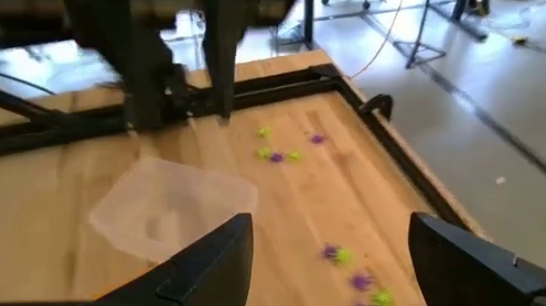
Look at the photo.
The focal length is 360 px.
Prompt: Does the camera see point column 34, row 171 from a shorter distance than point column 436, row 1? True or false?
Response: True

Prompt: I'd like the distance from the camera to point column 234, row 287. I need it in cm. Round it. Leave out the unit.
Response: 8

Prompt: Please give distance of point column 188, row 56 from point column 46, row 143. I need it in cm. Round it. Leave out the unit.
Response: 208

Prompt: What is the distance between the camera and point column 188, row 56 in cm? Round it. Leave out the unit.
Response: 263

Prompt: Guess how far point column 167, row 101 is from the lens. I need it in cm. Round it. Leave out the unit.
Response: 71

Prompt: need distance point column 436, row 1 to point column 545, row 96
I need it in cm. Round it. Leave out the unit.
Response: 154

